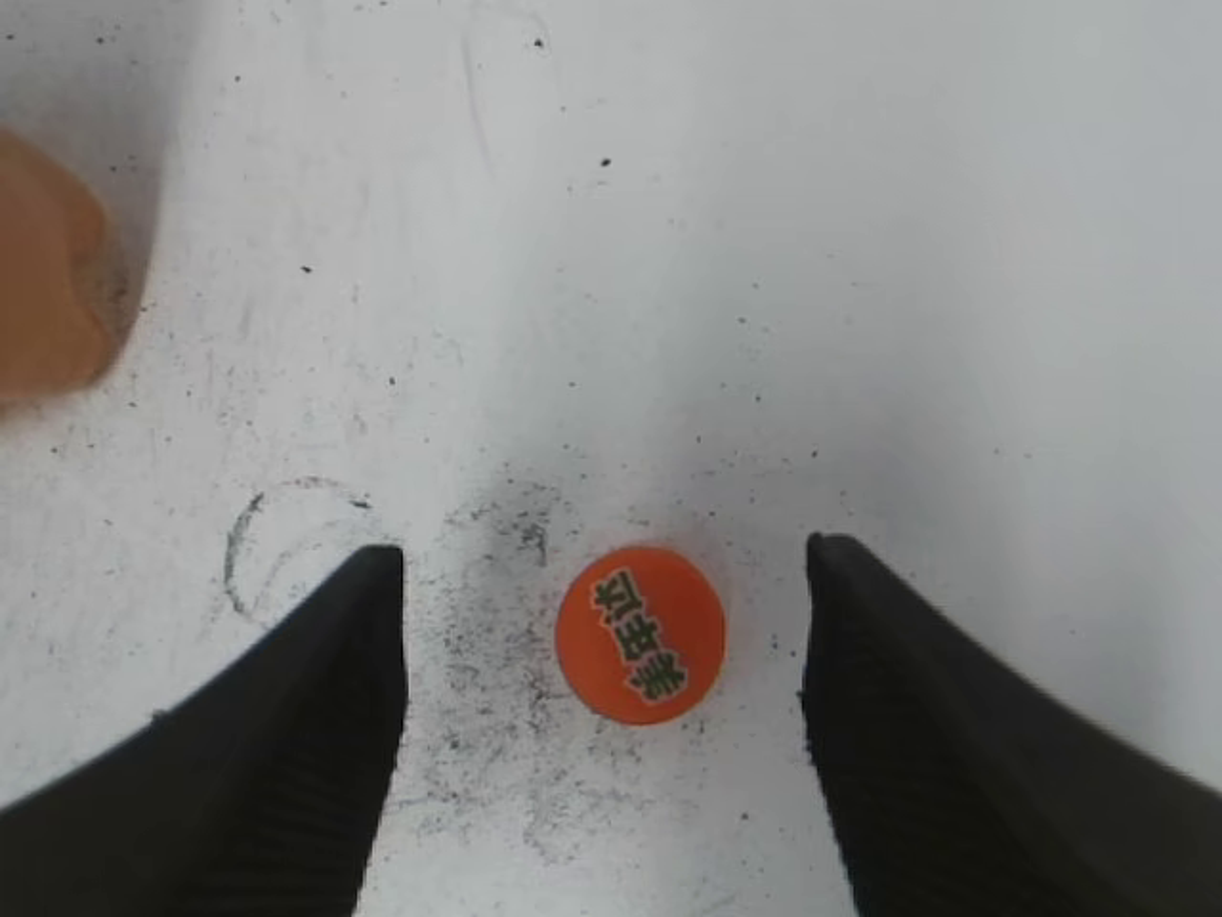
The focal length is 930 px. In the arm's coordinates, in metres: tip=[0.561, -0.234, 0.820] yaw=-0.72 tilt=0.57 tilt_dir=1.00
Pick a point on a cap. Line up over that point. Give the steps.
Cap: pixel (640, 637)
Going straight down, the gripper lands at: (623, 604)
Error right in the picture ≈ 0.003 m
Error up in the picture ≈ -0.004 m
Picture right, in the arm's axes = (cos(yaw), sin(yaw)) = (cos(-0.72), sin(-0.72)) = (0.752, -0.659)
Picture up, in the arm's axes = (-sin(yaw), cos(yaw)) = (0.659, 0.752)
Move = error right · picture right + error up · picture up = 0.003 · (0.752, -0.659) + (-0.004) · (0.659, 0.752) = (0.000, -0.005) m
Target = tip + move = (0.561, -0.234) + (0.000, -0.005) = (0.561, -0.239) m
Length of the move = √(0.000² + (-0.005)²) = 0.005 m
Already lined up (within 0.02 m)? 0.005 < 0.02, so yes
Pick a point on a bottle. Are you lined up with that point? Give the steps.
Bottle: pixel (48, 287)
Going straight down, the gripper lands at: (623, 604)
Error right in the picture ≈ -0.093 m
Error up in the picture ≈ 0.053 m
Picture right, in the arm's axes = (cos(yaw), sin(yaw)) = (cos(-0.72), sin(-0.72)) = (0.752, -0.659)
Picture up, in the arm's axes = (-sin(yaw), cos(yaw)) = (0.659, 0.752)
Move = error right · picture right + error up · picture up = -0.093 · (0.752, -0.659) + 0.053 · (0.659, 0.752) = (-0.035, 0.101) m
Target = tip + move = (0.561, -0.234) + (-0.035, 0.101) = (0.526, -0.133) m
Length of the move = √((-0.035)² + 0.101²) = 0.107 m
Lined up (within 0.02 m)? 0.107 ≥ 0.02, so no
